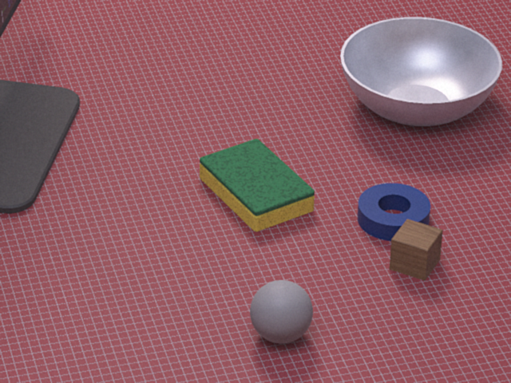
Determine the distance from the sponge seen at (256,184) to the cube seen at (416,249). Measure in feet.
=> 0.6 feet
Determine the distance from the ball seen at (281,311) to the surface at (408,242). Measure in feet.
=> 0.5 feet
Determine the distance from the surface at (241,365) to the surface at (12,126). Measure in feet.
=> 1.4 feet
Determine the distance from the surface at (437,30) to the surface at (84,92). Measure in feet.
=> 1.3 feet
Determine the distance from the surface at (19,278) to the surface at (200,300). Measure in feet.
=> 0.6 feet
